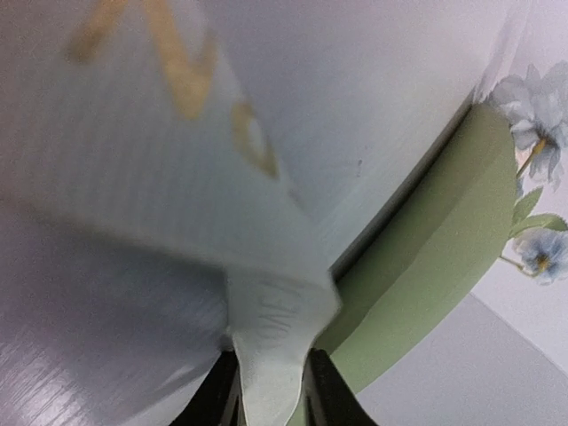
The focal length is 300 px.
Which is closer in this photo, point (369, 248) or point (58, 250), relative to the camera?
point (58, 250)

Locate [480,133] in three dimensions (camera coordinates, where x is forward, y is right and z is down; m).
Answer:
(0.132, 0.108, -0.039)

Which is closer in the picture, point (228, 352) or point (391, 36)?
point (391, 36)

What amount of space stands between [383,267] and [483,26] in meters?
0.117

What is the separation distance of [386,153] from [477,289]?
83.1cm

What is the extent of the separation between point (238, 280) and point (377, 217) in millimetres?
81

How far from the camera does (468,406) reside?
0.553 meters

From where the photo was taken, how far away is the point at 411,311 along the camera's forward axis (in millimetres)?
127

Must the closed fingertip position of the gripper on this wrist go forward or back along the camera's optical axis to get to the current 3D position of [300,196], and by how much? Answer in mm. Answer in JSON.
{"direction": "back", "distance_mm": 32}

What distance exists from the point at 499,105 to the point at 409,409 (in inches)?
29.32

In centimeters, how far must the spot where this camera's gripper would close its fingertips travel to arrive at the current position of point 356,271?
5.5

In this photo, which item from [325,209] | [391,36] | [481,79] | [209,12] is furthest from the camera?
[481,79]

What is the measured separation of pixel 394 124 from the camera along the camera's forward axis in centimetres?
7.7

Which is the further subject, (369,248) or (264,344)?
(369,248)

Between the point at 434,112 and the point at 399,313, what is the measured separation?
87mm

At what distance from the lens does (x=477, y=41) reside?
0.099m

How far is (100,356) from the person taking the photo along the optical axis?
0.044m

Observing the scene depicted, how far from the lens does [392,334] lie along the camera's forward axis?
0.129 meters

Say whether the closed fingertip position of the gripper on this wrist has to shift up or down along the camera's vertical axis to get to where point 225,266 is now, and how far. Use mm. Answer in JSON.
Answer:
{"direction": "up", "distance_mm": 40}

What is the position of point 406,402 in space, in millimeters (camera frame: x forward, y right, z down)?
(598, 323, 485)

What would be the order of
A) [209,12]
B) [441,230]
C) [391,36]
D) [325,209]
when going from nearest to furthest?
[209,12] < [391,36] < [325,209] < [441,230]

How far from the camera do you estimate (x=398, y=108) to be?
0.073 meters

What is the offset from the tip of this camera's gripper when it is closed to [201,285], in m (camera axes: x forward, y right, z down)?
(-0.039, -0.015, -0.037)

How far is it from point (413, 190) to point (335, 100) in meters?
0.119

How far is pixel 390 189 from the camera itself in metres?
0.112

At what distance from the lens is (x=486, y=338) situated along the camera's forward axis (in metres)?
0.637

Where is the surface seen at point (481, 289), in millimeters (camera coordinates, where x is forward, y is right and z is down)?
(671, 557, 223)
